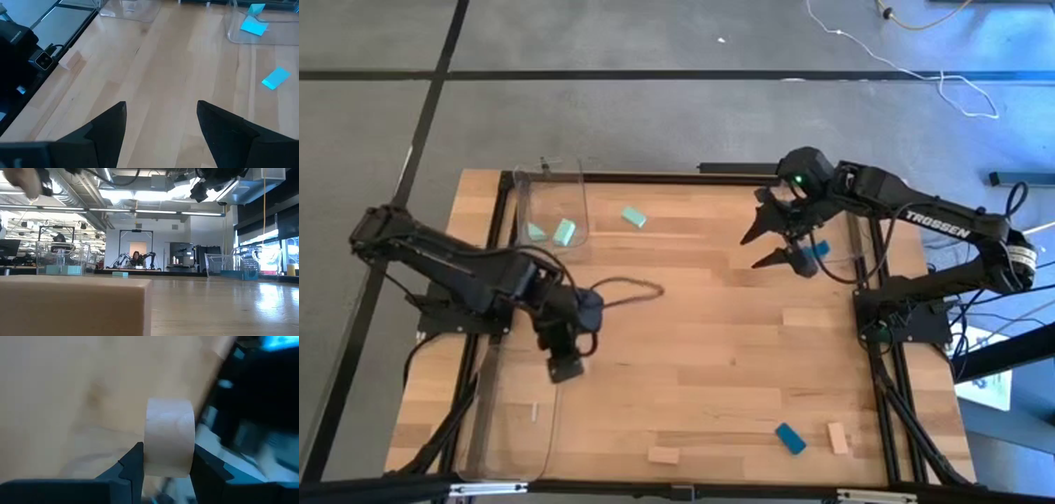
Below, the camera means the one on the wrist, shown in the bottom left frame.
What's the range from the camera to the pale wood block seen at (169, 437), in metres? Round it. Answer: Roughly 0.09 metres.
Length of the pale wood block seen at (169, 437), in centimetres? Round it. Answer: Best guess, 5 centimetres.
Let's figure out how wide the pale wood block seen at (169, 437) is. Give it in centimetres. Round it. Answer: Close to 3 centimetres.
